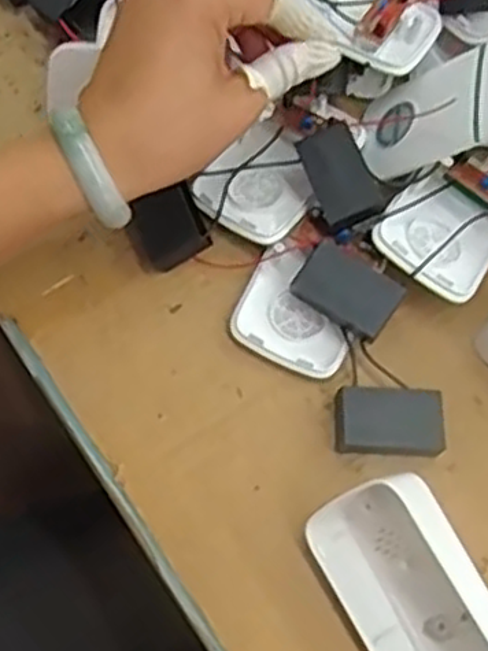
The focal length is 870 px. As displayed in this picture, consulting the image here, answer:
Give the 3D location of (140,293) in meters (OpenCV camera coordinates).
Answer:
(-0.053, -0.016, 0.441)

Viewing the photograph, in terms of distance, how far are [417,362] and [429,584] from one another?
109 mm

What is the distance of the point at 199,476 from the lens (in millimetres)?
408

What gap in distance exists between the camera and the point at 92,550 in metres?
0.598

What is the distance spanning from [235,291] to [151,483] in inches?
4.17

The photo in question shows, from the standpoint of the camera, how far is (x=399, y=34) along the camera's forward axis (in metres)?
0.464

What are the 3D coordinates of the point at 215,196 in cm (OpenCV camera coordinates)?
(-1.5, -6.6, 44.7)

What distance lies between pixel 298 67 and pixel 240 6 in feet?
0.159

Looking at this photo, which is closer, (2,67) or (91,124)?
(91,124)

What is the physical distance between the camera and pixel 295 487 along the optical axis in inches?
16.25

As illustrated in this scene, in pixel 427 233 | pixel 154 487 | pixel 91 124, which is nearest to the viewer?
pixel 91 124

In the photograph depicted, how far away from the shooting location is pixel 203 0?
0.358m

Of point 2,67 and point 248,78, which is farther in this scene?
point 2,67

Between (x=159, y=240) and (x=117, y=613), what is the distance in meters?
0.287

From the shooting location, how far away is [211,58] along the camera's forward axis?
36.6cm

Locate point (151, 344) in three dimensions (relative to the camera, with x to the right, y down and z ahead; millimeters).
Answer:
(-47, 10, 431)

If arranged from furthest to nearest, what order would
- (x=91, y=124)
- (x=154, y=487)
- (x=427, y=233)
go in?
(x=427, y=233) → (x=154, y=487) → (x=91, y=124)

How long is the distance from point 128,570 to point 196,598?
0.719ft

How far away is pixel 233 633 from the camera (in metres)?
0.387

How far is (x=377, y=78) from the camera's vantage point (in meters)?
0.491

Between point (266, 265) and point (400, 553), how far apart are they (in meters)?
0.153

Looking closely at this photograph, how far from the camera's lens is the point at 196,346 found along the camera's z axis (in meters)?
0.433

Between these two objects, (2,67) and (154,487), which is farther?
(2,67)
